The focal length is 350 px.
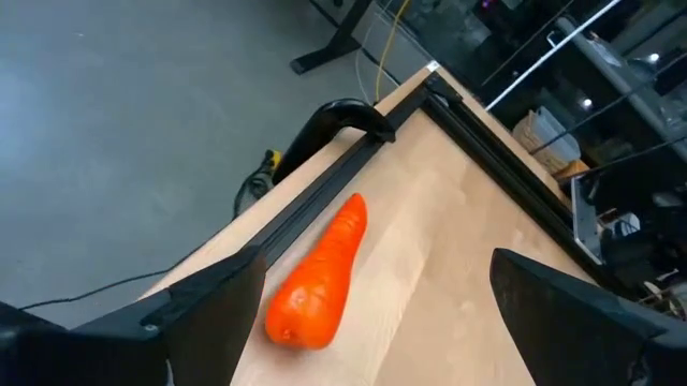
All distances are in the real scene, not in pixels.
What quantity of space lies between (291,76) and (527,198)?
4.850 feet

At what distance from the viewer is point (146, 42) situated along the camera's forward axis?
132.8 centimetres

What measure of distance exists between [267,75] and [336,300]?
5.232 ft

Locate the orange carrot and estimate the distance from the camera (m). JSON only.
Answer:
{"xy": [319, 282], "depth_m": 0.199}

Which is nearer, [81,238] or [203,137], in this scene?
[81,238]

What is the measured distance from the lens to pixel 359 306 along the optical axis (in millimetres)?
244

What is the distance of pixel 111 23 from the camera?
1.29 metres

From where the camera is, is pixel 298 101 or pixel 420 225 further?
pixel 298 101

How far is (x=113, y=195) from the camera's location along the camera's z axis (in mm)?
968

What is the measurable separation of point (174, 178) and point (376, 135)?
951 mm

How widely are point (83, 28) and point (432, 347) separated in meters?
1.54

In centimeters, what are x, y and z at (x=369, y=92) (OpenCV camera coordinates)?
(13.6, -60.8, 203.9)

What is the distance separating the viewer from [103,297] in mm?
827

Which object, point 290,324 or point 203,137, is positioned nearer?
point 290,324

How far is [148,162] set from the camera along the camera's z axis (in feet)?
3.54

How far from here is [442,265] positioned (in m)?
0.32

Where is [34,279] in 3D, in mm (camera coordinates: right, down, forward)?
(-707, 188, 779)

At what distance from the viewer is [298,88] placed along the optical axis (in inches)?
66.67
